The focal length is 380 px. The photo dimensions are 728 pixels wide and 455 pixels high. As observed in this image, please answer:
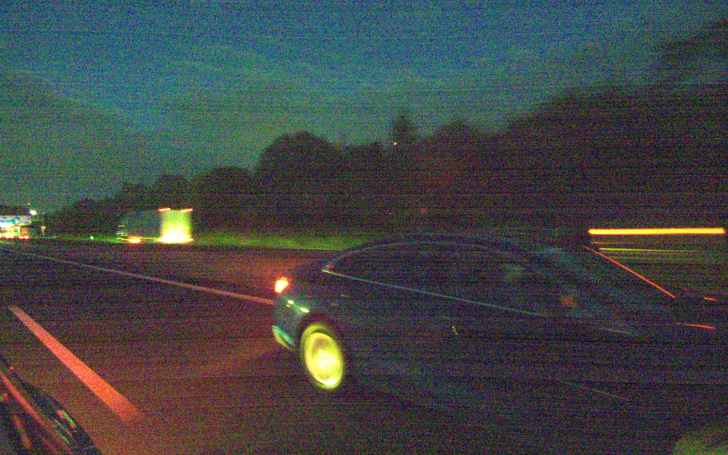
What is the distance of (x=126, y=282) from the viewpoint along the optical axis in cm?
1152

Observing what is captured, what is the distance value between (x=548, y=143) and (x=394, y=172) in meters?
13.9

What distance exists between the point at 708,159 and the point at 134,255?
30447 millimetres

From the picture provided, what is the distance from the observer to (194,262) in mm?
13093

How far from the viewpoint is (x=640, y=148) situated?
23.7m

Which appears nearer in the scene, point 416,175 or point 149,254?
point 149,254

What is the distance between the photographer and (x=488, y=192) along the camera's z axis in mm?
29919

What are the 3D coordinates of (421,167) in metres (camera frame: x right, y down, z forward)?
(5.65, -5.14, 33.82)

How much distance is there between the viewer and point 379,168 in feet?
141

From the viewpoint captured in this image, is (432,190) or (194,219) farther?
(194,219)

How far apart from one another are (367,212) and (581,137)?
18.6 metres

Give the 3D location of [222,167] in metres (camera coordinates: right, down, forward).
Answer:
(-21.21, -8.80, 58.78)

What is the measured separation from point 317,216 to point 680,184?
31.3m

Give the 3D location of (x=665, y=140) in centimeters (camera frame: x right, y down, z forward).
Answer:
(2043, -551, 2515)

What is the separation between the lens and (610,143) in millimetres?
24102

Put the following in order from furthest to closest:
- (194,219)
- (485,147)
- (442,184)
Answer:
(194,219) → (485,147) → (442,184)

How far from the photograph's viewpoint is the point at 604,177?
24.6 m

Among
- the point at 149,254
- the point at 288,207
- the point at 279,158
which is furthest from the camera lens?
the point at 279,158

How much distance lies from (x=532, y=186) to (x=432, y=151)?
11.8m

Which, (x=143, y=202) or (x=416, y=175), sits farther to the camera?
(x=143, y=202)

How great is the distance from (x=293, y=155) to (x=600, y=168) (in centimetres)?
4034

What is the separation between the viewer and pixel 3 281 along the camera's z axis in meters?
12.2

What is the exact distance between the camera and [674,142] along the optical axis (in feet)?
78.2
